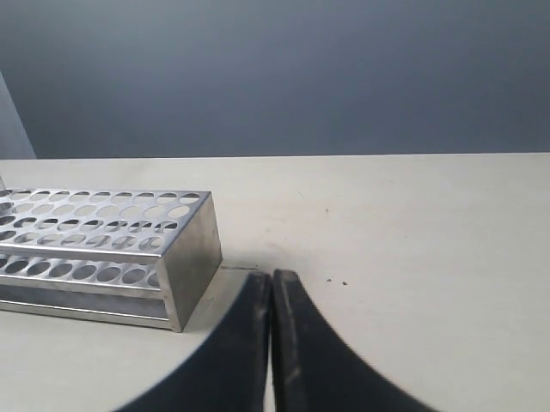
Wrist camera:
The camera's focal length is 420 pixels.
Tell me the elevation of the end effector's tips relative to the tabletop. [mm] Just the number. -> 198
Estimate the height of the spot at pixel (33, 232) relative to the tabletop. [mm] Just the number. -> 81
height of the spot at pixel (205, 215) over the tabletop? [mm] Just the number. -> 73
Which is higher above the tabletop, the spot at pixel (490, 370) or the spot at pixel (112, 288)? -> spot at pixel (112, 288)
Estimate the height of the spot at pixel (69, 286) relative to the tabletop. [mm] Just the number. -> 48
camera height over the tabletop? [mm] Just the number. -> 281
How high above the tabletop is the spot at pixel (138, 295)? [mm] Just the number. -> 46
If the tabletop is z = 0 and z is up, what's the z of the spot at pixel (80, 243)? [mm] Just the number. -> 82
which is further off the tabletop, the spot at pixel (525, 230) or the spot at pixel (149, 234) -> spot at pixel (149, 234)
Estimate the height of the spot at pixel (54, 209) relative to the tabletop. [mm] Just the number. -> 81
